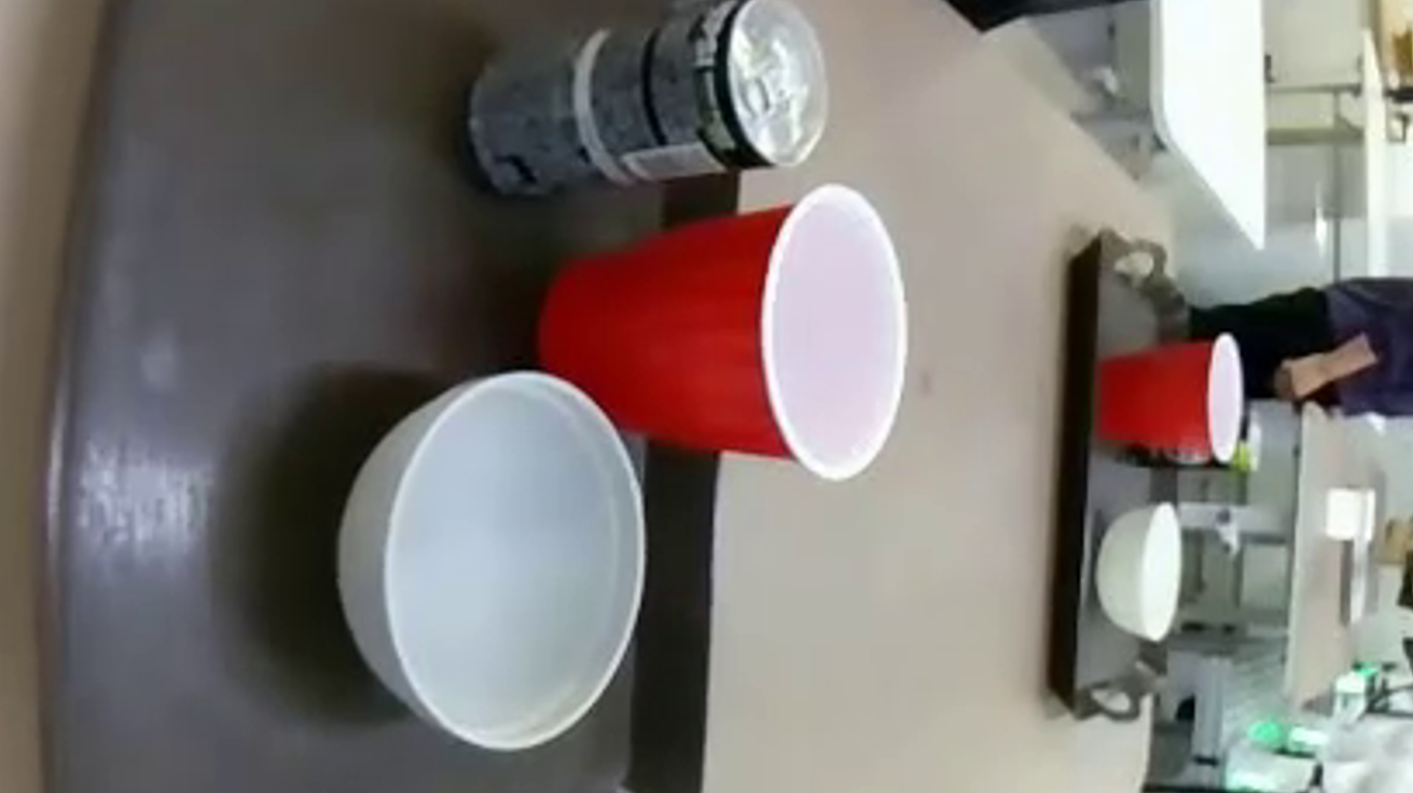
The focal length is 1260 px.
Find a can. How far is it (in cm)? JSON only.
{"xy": [708, 91], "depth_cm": 33.5}
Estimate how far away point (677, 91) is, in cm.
33.9
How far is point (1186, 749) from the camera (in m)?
2.683
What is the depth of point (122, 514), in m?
0.288
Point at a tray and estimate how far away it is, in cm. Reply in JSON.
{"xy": [299, 264], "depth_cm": 33.5}
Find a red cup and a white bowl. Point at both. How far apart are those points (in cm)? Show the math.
Red cup: at (735, 334), depth ≈ 37.5 cm
White bowl: at (490, 524), depth ≈ 40.9 cm
Gap across the image ≈ 10.4 cm
Depth gap = 40.9 - 37.5 = 3.4 cm
Distance = √(gap across the image² + depth gap²) = √(10.4² + 3.4²) = 10.9 cm
